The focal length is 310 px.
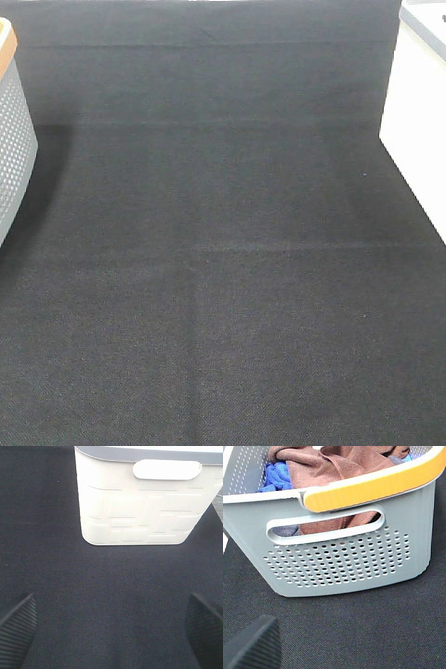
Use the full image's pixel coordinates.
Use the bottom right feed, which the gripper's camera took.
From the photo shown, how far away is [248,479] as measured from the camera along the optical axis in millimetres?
474

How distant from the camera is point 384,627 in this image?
38.9 centimetres

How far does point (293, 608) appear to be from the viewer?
439 mm

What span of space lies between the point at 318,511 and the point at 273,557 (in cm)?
10.6

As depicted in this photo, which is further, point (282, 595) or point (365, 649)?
point (282, 595)

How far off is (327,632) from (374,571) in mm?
98

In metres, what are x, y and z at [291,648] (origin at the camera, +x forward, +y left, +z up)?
(0.401, 0.054, -0.114)

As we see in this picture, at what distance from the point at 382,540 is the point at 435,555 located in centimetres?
13.5

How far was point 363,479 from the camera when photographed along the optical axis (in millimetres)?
272

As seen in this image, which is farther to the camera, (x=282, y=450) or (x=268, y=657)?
(x=282, y=450)

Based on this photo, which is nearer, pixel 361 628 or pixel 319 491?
pixel 319 491

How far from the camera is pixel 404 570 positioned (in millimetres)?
397

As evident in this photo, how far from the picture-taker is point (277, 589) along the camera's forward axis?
42.7 centimetres

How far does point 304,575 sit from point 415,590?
0.486 feet

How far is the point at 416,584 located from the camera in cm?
41.7

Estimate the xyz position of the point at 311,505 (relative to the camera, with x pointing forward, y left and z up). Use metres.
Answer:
(0.285, 0.021, 0.046)

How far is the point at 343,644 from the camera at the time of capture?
387 millimetres
